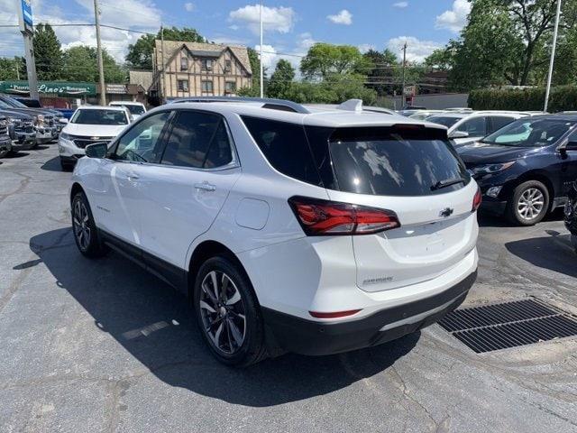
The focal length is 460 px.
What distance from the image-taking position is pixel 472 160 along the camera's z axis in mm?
7305

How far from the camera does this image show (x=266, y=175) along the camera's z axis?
280 centimetres

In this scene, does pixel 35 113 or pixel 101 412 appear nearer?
pixel 101 412

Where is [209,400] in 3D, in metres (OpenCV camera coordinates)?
(-0.48, 1.12, 2.83)

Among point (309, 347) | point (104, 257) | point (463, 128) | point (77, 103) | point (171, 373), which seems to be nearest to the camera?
point (309, 347)

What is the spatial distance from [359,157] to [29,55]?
33437 millimetres

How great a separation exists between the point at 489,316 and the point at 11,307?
424 cm

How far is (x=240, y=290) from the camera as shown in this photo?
289 cm

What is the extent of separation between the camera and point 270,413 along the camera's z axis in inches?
107

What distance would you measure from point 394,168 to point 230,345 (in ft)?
5.22

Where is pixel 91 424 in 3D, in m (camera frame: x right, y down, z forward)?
(-1.10, 1.16, 2.58)

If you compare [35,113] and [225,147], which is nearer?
[225,147]

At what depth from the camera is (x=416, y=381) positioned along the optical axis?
3086mm

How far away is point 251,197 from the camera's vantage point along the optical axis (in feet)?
9.17

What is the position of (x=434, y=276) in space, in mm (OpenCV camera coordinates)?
(918, 378, 2910)

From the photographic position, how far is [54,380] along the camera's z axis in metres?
2.98

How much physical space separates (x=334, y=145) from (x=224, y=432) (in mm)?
1719

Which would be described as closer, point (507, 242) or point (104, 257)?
point (104, 257)

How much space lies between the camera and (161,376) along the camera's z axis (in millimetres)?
3055

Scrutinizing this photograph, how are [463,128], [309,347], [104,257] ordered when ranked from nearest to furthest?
[309,347], [104,257], [463,128]

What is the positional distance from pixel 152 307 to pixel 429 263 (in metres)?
2.48

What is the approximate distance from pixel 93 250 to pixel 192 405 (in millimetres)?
2993

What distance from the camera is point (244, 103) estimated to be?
11.4 feet
